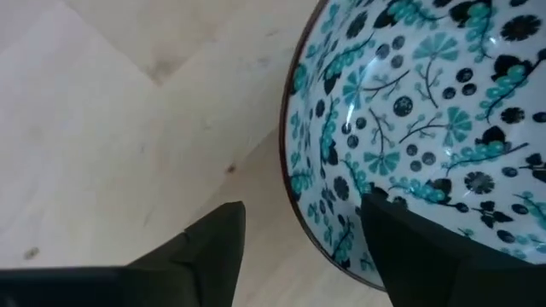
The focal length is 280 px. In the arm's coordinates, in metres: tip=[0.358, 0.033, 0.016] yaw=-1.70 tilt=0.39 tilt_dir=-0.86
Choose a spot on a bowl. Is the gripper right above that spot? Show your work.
Bowl: at (426, 111)
Going straight down, the gripper lands at: (283, 193)
Error right in the image ~ 0.059 m
Error up in the image ~ 0.038 m
Image right, in the arm's axes = (cos(yaw), sin(yaw)) = (cos(-1.70), sin(-1.70)) = (-0.129, -0.992)
Image up, in the arm's axes = (-sin(yaw), cos(yaw)) = (0.992, -0.129)
Move = error right * image right + error up * image up = 0.059 * (-0.129, -0.992) + 0.038 * (0.992, -0.129) = (0.030, -0.063) m
New position = tip + move = (0.358, 0.033) + (0.030, -0.063) = (0.388, -0.030) m
Length of the move = sqrt(0.030**2 + (-0.063)**2) = 0.070 m
Lined up (within 0.02 m)? 0.070 >= 0.02, so no
